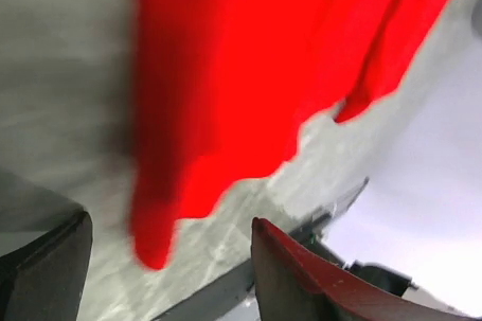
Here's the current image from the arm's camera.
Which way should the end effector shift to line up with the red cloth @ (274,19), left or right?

Right.

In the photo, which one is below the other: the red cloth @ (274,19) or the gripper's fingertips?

The gripper's fingertips.

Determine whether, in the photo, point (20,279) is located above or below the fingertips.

Below.

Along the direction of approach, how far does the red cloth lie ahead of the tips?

Roughly 0.060 m.

